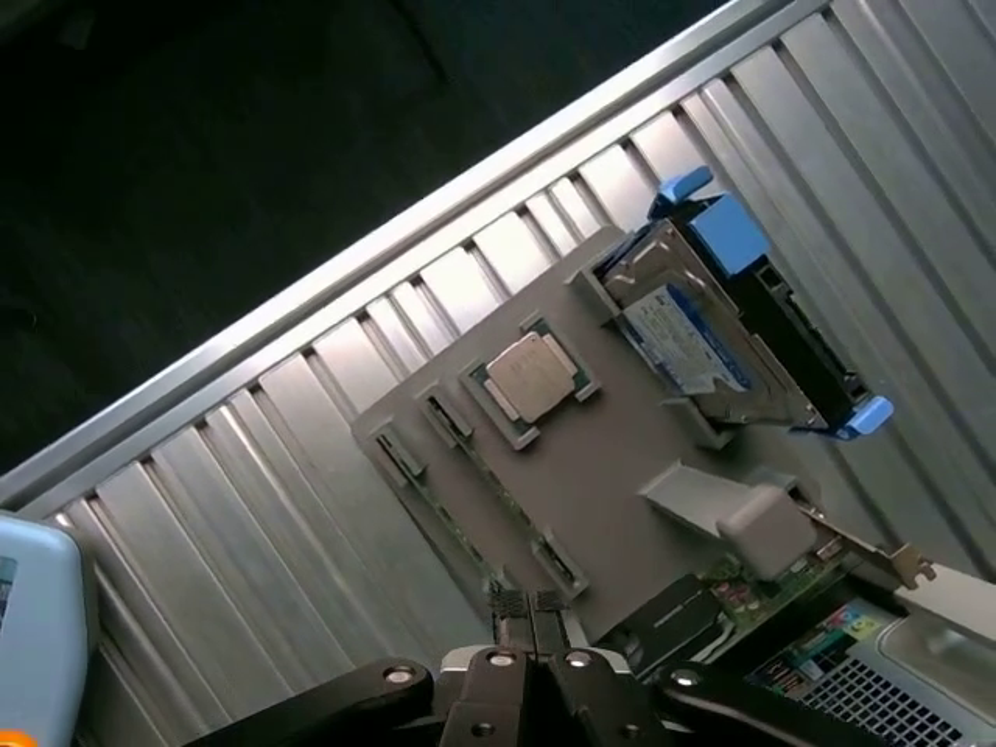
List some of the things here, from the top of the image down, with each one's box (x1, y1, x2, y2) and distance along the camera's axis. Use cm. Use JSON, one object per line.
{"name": "hard drive", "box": [591, 167, 893, 440], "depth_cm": 24.4}
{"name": "computer processor chip", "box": [484, 331, 577, 423], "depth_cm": 35.9}
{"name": "light blue plastic device", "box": [0, 512, 98, 747], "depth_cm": 33.0}

